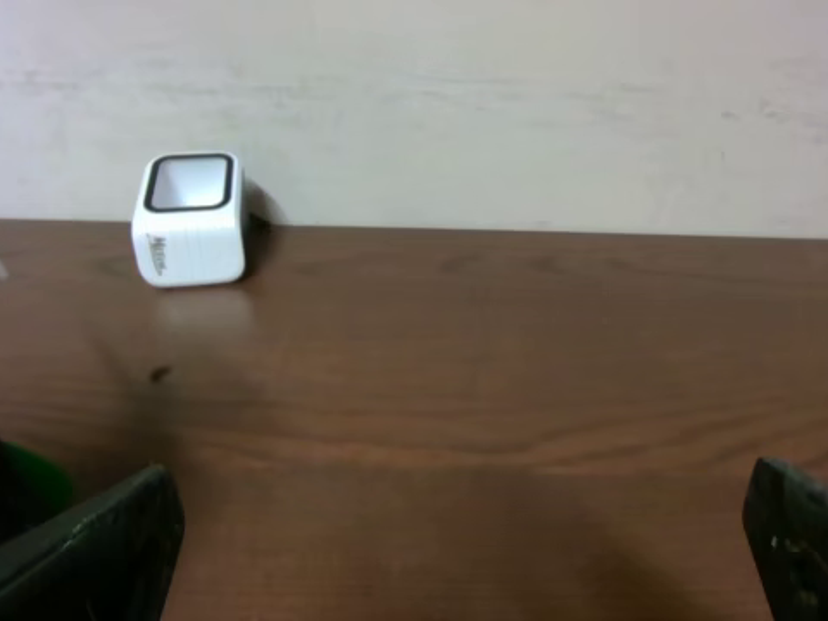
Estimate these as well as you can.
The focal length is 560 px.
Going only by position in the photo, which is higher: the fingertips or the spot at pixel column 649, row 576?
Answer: The fingertips.
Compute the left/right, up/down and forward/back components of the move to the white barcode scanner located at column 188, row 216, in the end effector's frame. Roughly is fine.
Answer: Left: 22 cm, down: 5 cm and forward: 38 cm.
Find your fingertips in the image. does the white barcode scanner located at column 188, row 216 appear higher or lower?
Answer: Higher.
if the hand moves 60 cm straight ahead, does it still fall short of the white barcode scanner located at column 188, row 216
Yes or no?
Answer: No.
